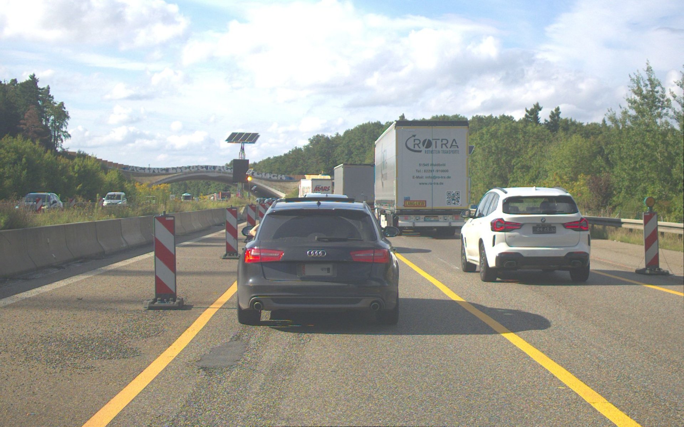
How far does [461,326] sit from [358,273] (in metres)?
1.81

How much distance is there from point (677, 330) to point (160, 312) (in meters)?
6.40

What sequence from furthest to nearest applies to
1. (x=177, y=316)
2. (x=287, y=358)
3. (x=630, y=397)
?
1. (x=177, y=316)
2. (x=287, y=358)
3. (x=630, y=397)

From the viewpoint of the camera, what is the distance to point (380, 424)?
8077 millimetres

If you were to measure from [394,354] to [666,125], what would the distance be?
70.6 metres

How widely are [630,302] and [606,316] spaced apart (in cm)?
227

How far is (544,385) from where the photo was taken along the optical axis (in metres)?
9.87

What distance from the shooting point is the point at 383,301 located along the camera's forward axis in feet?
42.8

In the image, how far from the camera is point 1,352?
11656mm

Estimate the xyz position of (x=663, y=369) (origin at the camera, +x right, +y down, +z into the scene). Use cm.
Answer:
(287, 141, 1084)

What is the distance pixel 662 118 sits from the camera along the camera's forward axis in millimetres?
78365

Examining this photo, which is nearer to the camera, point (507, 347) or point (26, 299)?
point (507, 347)

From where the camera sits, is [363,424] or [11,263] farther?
[11,263]

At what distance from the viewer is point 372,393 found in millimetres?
9407

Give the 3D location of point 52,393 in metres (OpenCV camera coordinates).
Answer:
(-2.20, 1.40, 9.33)

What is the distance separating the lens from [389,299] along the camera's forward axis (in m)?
13.3

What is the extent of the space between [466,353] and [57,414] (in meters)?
4.44

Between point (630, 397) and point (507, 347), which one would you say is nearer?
point (630, 397)

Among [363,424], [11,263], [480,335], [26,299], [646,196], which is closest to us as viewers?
[363,424]

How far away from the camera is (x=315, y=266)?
1302cm

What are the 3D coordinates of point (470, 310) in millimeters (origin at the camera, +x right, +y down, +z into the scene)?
(1734, 1329, 16134)

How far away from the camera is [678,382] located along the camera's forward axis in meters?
9.94

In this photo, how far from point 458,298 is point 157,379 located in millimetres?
8747
